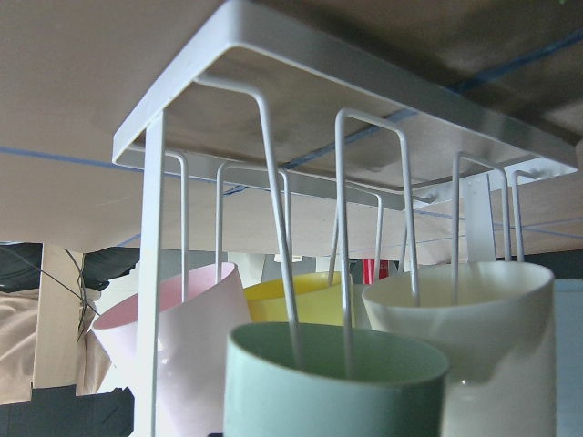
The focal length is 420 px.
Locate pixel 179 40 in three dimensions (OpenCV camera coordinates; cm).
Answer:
(-3.7, -5.9, 13.9)

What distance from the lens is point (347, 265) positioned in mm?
161

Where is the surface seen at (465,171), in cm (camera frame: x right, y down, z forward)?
(12.0, -3.4, 29.3)

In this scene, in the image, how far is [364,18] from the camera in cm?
13.1

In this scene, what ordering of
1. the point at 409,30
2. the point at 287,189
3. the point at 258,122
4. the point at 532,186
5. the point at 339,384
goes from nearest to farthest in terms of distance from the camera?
1. the point at 339,384
2. the point at 409,30
3. the point at 258,122
4. the point at 287,189
5. the point at 532,186

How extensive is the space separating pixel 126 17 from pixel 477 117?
0.479ft

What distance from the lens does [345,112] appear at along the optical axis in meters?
0.17

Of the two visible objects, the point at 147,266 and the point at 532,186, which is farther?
the point at 532,186

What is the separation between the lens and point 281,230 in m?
0.15

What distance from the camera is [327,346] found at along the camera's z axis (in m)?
0.16

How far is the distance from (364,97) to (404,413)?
12.7 cm

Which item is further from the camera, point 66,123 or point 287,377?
point 66,123

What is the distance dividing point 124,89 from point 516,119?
18.1cm

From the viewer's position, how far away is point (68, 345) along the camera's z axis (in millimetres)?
1142

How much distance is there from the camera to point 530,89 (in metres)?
0.18

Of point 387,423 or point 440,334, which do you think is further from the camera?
point 440,334

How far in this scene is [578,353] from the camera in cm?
19.3

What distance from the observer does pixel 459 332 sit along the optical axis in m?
0.15

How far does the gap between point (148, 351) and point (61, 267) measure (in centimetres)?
116.2

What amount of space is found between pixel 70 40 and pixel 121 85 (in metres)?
0.03

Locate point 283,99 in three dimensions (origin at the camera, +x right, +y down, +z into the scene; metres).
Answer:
(-0.004, -0.052, 0.182)

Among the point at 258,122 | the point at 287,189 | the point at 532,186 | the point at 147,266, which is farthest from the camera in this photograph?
the point at 532,186

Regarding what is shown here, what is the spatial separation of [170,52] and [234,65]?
0.02 m
